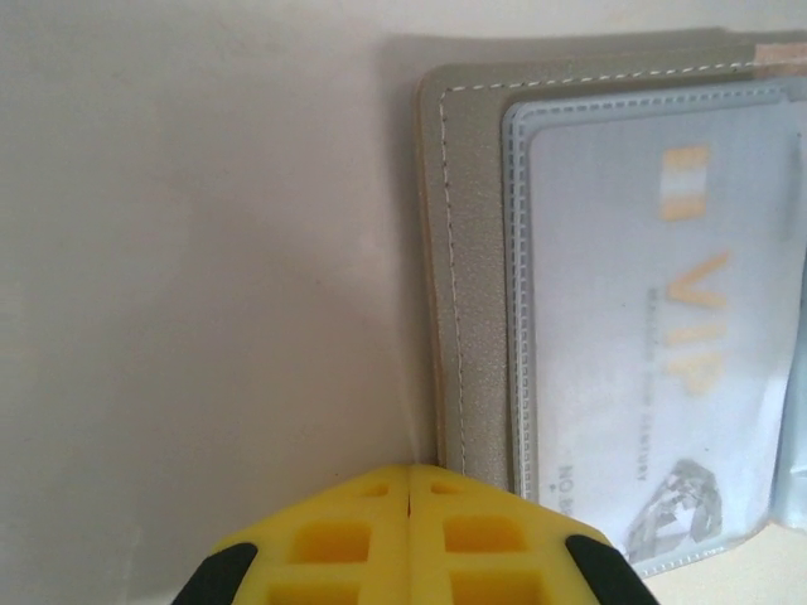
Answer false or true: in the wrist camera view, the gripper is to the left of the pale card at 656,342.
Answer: true
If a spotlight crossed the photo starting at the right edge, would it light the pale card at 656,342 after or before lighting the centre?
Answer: before
